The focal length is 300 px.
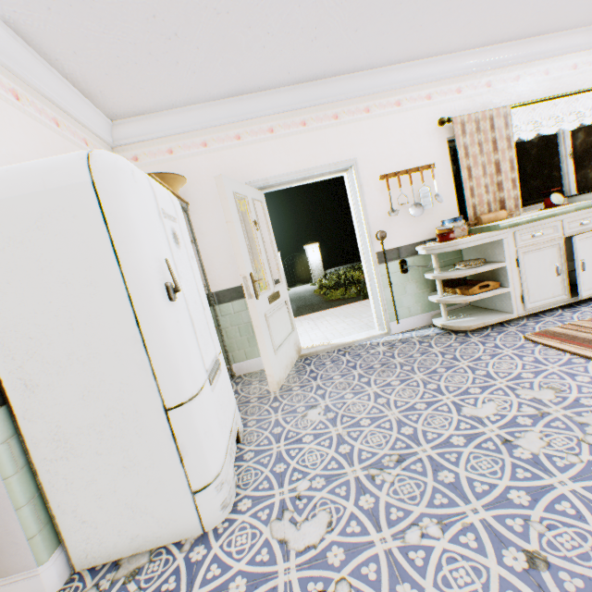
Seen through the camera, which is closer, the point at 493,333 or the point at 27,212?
the point at 27,212

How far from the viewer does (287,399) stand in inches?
113

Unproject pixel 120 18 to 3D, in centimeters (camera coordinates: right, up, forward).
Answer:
(-123, 194, 207)

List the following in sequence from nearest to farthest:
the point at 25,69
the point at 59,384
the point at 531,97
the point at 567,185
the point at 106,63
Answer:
the point at 59,384 → the point at 25,69 → the point at 106,63 → the point at 531,97 → the point at 567,185

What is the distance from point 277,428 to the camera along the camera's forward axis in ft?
7.88

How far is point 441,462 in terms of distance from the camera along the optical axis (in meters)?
1.67

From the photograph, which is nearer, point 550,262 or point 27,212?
point 27,212

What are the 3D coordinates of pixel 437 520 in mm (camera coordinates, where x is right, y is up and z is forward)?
(649, -1025, 1353)

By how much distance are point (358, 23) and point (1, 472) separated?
13.2ft

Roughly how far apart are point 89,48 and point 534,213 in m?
4.84

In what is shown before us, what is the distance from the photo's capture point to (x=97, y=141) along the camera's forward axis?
10.1 ft

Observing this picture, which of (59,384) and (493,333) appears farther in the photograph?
(493,333)

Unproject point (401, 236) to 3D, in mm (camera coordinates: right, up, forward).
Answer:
(1377, 776, 3848)

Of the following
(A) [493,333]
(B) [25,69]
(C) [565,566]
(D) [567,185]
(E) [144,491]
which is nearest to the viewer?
(C) [565,566]

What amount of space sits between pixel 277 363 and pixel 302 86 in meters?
3.15

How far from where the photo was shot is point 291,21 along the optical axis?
247cm

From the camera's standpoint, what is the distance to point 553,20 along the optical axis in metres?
3.36

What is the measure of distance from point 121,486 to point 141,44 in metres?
3.09

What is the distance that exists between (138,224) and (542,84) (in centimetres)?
518

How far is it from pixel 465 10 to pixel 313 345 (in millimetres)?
3975

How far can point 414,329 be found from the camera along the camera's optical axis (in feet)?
12.9

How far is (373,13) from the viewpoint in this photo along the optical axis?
2594 mm

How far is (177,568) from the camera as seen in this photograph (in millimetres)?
1424
